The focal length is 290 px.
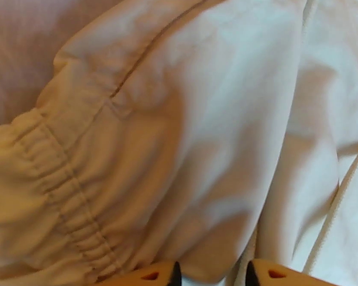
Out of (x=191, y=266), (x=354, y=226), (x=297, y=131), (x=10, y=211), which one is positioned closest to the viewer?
(x=10, y=211)

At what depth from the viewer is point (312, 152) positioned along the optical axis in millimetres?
115

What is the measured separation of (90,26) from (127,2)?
0.014m

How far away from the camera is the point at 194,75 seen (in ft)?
0.282

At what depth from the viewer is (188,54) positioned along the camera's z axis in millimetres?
85

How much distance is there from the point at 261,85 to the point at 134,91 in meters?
0.045

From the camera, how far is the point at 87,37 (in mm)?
79

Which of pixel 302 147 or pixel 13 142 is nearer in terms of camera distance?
pixel 13 142

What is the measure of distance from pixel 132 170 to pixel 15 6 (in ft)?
0.218

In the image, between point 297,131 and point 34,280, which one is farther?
point 297,131

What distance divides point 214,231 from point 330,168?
6.9 centimetres

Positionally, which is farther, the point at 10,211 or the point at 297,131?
the point at 297,131

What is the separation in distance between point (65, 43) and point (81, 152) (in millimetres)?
33

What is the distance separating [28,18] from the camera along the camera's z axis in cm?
7.6

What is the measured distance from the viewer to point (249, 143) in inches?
3.81

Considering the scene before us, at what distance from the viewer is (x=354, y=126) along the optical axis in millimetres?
135

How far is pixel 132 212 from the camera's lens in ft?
0.282

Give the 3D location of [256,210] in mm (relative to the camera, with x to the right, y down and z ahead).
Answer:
(27, 24, 96)

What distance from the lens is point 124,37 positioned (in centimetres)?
8.2

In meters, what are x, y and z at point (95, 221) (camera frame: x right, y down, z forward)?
(-0.026, 0.024, 0.083)

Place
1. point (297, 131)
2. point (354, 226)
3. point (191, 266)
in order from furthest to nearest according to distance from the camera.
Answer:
1. point (354, 226)
2. point (297, 131)
3. point (191, 266)

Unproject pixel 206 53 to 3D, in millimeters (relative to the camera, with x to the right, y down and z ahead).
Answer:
(8, -28, 87)
